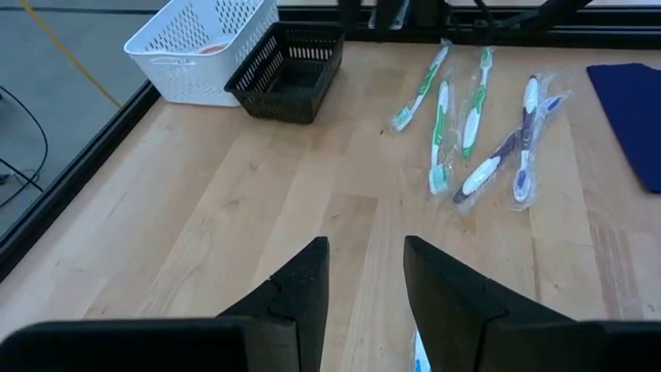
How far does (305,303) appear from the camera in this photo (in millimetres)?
66

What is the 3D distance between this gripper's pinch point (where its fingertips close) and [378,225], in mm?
207

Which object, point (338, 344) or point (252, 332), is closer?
point (252, 332)

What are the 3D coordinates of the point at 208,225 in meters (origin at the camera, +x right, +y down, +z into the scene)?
(-0.127, 0.037, 0.339)

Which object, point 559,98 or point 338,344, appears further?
point 559,98

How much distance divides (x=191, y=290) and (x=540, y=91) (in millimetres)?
421

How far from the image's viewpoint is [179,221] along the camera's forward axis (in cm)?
34.6

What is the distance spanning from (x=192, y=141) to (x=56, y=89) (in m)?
2.437

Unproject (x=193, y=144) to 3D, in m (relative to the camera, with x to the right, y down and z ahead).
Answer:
(-0.173, -0.056, 0.414)

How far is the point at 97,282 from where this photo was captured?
31.5 cm

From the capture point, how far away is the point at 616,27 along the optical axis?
42.1 centimetres

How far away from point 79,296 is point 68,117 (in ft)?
7.069

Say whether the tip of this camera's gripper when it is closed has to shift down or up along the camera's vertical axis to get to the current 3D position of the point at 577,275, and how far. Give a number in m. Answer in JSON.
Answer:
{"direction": "down", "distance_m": 0.049}

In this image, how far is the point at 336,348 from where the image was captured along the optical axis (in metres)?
0.254

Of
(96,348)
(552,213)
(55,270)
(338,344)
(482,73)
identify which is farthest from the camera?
(482,73)

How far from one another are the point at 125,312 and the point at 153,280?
3.3cm

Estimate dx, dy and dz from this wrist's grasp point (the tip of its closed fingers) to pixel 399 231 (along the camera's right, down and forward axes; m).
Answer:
(0.050, 0.020, 0.197)

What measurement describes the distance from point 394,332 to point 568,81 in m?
0.361

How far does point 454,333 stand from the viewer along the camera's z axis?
70mm

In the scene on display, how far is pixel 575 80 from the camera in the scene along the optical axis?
1.286 feet

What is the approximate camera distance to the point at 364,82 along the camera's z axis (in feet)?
1.457

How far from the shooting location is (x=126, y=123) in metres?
0.440

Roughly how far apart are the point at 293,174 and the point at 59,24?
3.520 meters

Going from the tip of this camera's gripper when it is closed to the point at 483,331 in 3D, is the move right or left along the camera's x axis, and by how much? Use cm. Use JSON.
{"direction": "right", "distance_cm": 1.7}

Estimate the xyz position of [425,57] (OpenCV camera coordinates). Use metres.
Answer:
(0.126, -0.182, 0.459)

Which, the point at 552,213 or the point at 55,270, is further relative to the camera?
the point at 55,270

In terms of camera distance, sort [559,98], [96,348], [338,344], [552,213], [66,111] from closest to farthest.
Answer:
[96,348] < [338,344] < [552,213] < [559,98] < [66,111]
